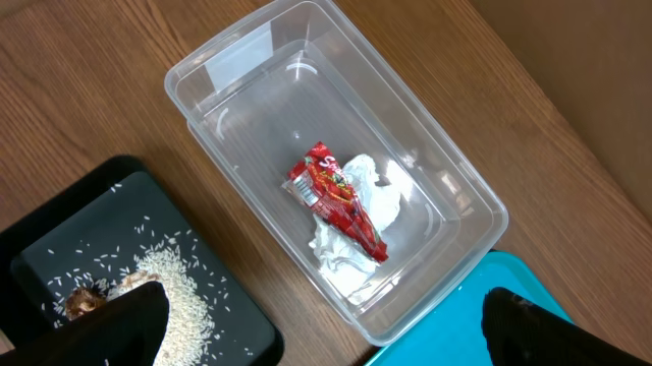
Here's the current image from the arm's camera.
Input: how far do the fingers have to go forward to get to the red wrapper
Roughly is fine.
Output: 23cm
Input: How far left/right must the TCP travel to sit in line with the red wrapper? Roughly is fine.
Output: Left 1cm
